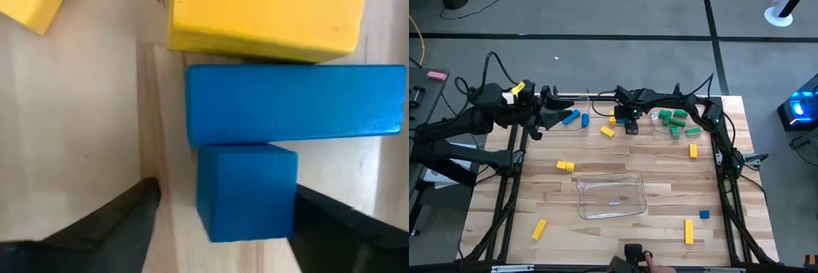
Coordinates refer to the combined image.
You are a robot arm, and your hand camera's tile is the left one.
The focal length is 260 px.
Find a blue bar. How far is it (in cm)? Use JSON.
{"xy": [293, 105], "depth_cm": 9.3}
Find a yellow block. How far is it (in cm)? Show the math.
Pixel: (265, 28)
Endpoints: (168, 31), (359, 31)
Apparent size = 359 - 168 = 191 px
Physical size ≈ 5.7 cm
Depth = focal length × physical size / apparent size = 260 × 5.7 / 191 = 7.8 cm
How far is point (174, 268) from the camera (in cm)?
11.4
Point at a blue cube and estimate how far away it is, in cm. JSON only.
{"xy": [285, 200], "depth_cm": 8.4}
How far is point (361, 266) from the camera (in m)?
0.059
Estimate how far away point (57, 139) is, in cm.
9.8
